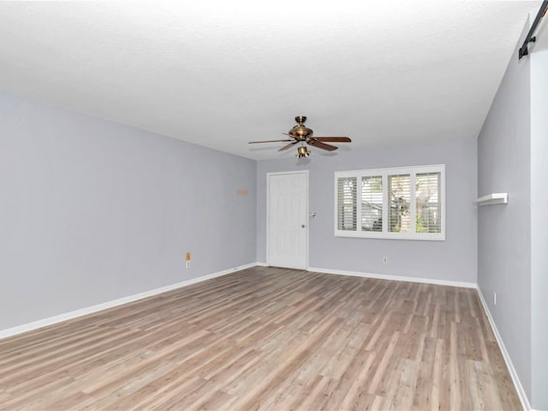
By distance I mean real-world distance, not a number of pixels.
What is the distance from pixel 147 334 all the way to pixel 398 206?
4.38 m

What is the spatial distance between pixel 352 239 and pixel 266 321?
9.67ft

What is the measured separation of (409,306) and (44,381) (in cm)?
386

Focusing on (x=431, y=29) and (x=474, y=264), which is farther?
(x=474, y=264)

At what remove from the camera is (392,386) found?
7.05 feet

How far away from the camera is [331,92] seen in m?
3.00

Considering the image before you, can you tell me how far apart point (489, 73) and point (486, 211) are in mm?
1859

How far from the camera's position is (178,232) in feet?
16.6

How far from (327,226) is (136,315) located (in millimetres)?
3778

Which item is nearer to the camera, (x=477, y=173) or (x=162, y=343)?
(x=162, y=343)

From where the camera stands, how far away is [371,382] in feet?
7.23

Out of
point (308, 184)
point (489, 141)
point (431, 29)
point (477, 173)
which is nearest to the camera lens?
point (431, 29)

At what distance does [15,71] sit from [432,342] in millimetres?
4515

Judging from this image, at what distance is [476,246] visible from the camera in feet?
15.5

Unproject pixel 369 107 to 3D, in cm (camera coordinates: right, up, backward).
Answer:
(110, 113, -343)

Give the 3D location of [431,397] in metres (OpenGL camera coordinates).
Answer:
(1.08, -1.31, -2.02)

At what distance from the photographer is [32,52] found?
236cm

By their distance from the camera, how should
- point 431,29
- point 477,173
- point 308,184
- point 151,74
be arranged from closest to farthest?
point 431,29
point 151,74
point 477,173
point 308,184

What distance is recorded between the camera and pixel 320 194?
244 inches

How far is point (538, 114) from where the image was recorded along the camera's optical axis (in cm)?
173

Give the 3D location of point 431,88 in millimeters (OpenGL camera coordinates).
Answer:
(1547, 1147, -2879)

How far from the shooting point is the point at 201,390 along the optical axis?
7.08 feet

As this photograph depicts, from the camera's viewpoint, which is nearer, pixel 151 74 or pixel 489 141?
pixel 151 74
